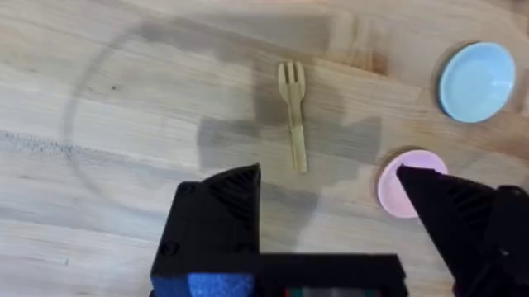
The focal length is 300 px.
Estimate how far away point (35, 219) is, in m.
0.305
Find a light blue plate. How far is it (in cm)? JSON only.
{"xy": [478, 77], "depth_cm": 30.9}
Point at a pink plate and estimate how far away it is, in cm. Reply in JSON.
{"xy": [421, 159], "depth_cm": 32.2}
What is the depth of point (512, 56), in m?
0.312
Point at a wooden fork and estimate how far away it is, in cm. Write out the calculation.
Pixel: (291, 73)
Opposite edges: (290, 61), (297, 170)
Size in the image = sqrt((297 - 290)^2 + (170 - 61)^2) = 109 px
Real size: about 11.1 cm
Depth = focal length * real size / size in the image = 300 * 11.1 / 109 = 30.6 cm
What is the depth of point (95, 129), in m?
0.287
